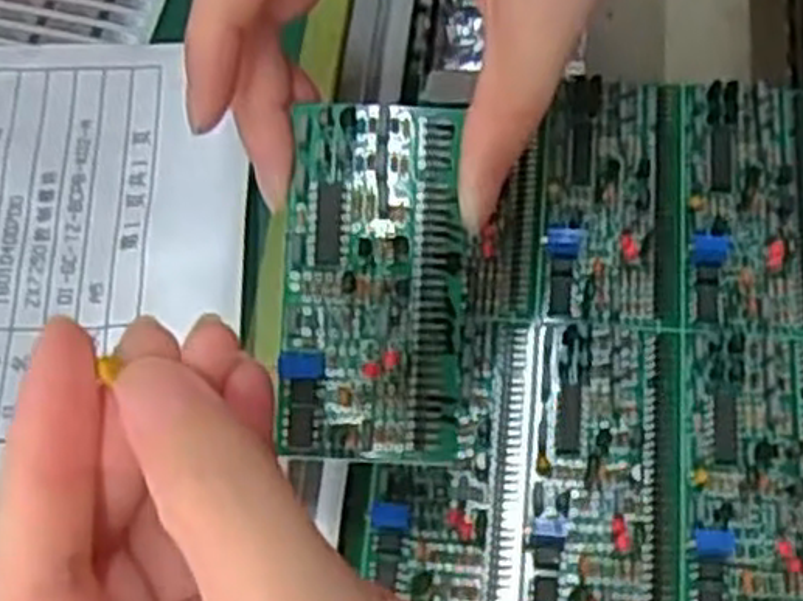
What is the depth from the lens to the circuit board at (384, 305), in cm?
24.9
